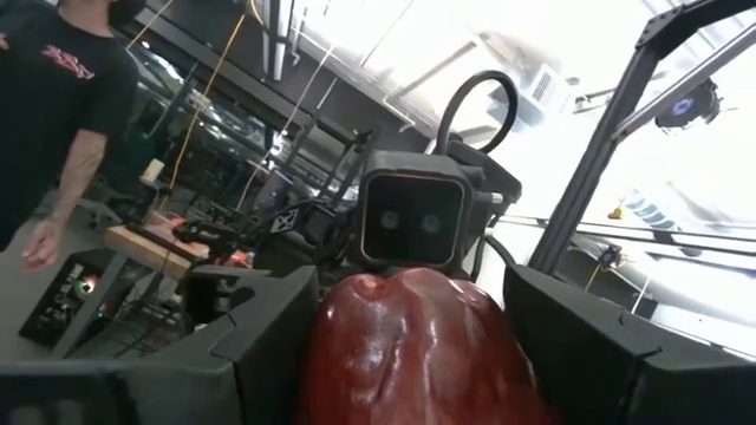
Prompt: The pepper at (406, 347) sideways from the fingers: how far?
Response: Left by 0.5 cm.

